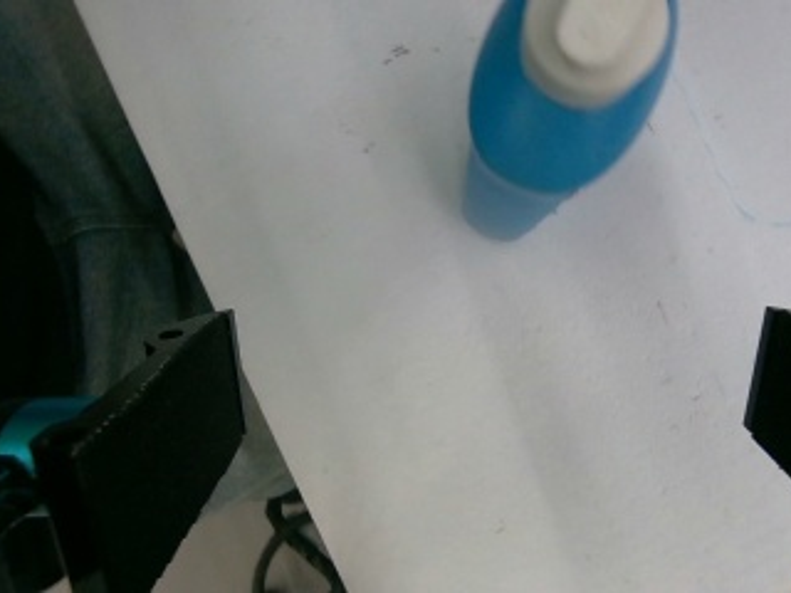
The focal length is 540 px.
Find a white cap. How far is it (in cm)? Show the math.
Position in the image: (596, 40)
Edges: (525, 54), (658, 54)
Size in pixels = 658 − 525 = 133 px
True size ≈ 3.3 cm
Depth = focal length × true size ÷ size in pixels = 540 × 3.3 ÷ 133 = 13.4 cm
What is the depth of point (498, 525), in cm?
31.6
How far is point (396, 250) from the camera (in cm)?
31.4
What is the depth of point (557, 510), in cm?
31.5
